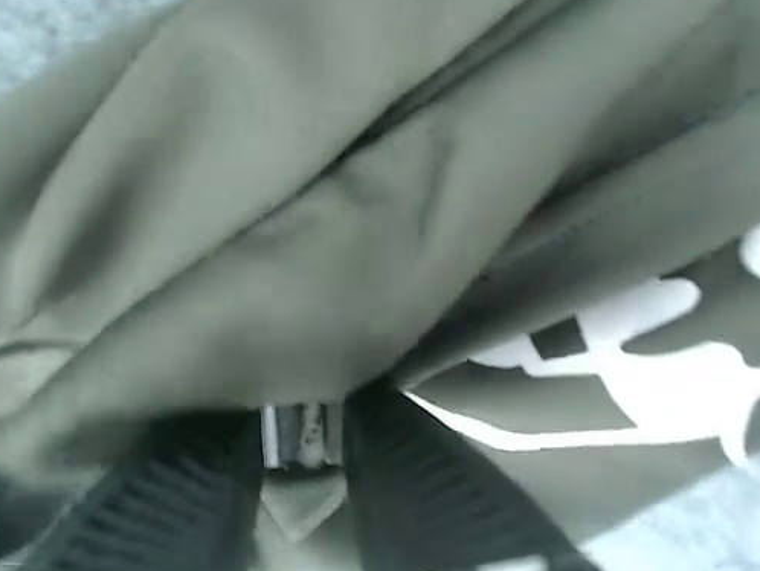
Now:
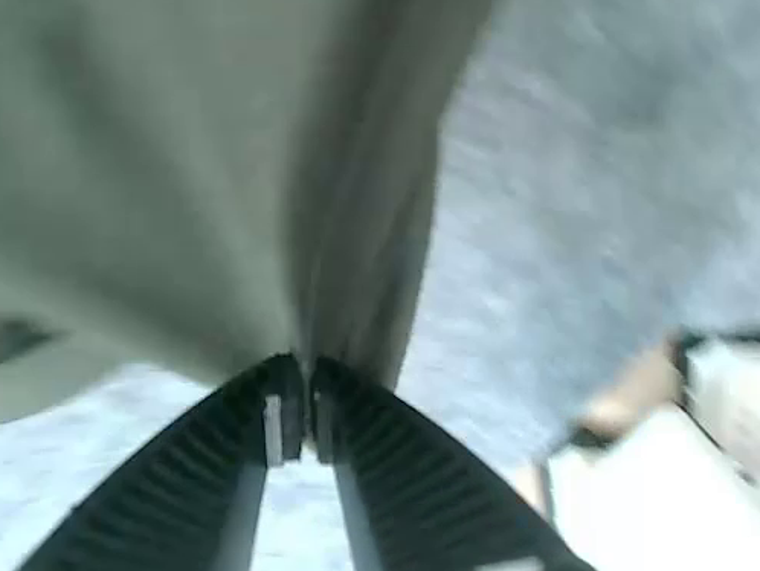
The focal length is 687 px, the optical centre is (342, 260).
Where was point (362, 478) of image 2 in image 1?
on the gripper
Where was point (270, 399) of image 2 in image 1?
moved
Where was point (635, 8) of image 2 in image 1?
out of view
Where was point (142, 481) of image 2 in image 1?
on the gripper
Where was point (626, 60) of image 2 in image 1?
out of view
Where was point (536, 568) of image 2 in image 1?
on the gripper
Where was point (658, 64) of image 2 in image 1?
out of view
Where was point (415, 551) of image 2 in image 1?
on the gripper
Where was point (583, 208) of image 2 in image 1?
out of view
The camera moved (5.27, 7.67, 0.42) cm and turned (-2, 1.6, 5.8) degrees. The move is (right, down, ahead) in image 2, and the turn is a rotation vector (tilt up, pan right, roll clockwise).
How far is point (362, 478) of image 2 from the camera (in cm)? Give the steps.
Same point in image 1: it moves with the camera, so can't triangulate
Estimated depth ~ 10.1 cm
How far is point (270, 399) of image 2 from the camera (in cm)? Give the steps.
Same point in image 1: it moved, so can't triangulate
Estimated depth ~ 12.1 cm
